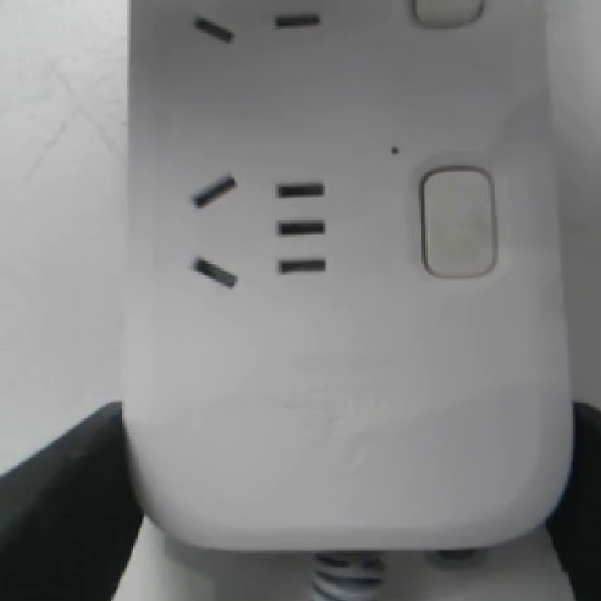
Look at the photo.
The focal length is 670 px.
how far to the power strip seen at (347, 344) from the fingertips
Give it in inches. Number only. 1.2
